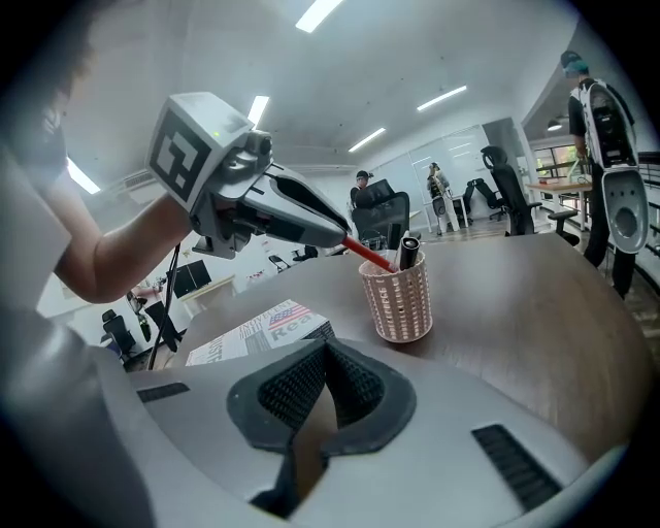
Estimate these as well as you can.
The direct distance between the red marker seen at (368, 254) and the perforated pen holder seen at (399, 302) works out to 2.6 in.
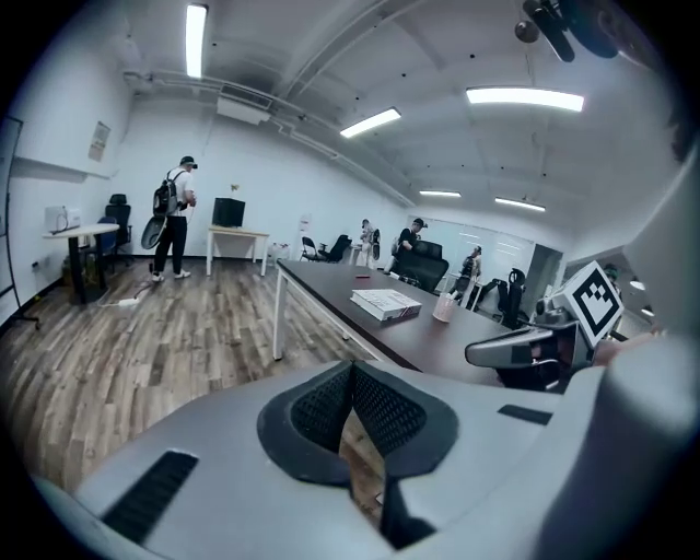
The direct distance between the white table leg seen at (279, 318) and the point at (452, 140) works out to 185.9 in.
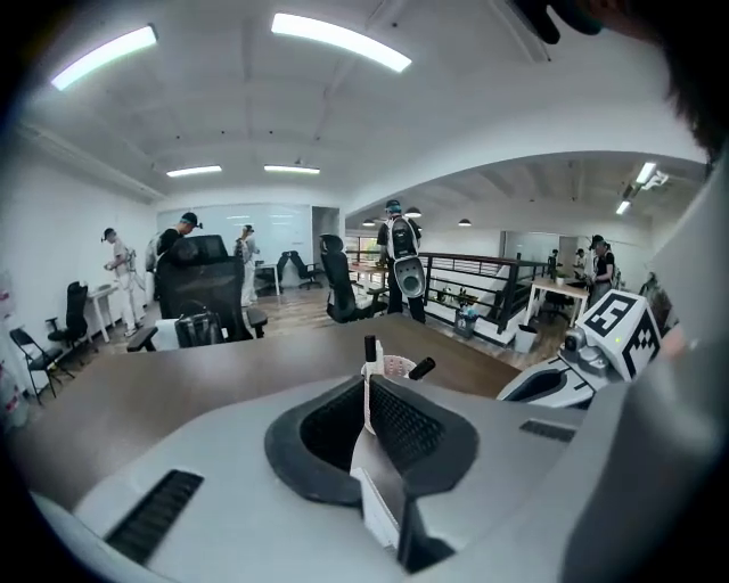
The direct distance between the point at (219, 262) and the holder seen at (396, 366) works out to 45.8 in.
